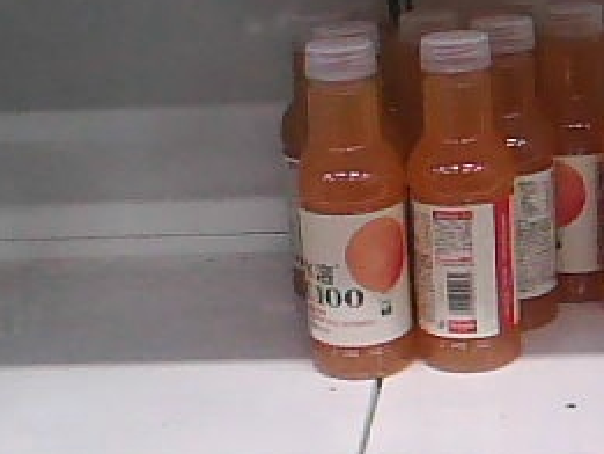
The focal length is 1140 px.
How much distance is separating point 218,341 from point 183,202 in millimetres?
189

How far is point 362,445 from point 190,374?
5.78 inches

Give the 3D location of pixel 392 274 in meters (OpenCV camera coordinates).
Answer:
(0.052, 0.028, 0.665)

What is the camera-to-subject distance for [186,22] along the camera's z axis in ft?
2.89

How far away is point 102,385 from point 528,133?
0.30 m

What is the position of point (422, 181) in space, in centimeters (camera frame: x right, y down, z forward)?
(6.8, -2.6, 65.0)

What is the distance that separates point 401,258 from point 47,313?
0.953 feet

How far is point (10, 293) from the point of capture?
2.874ft

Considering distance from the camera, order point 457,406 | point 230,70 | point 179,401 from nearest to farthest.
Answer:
point 457,406, point 179,401, point 230,70

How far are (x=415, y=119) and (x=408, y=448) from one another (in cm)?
19.5

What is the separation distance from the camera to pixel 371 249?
0.65 m

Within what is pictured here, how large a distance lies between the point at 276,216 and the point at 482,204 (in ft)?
0.95

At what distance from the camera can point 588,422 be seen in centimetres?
60.3

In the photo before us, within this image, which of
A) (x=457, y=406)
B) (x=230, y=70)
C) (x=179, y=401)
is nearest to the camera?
(x=457, y=406)

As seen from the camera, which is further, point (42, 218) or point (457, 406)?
point (42, 218)

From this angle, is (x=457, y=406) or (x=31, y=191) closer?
(x=457, y=406)

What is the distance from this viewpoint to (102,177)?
3.029ft

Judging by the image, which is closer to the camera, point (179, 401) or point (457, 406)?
point (457, 406)

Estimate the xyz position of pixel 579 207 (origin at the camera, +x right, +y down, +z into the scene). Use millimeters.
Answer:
(181, -13, 736)

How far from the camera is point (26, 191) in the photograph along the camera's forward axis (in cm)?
93.9

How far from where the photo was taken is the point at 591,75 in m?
0.72

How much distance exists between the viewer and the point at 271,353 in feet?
2.39

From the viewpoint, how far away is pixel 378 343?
673 millimetres
